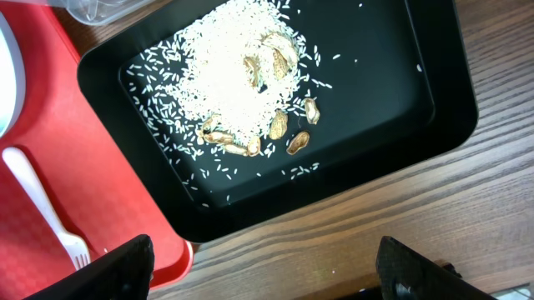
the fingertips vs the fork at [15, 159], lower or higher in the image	lower
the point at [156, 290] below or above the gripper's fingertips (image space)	below
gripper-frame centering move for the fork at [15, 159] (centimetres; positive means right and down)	-24.9, 4.9
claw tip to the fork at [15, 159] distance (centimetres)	30.2
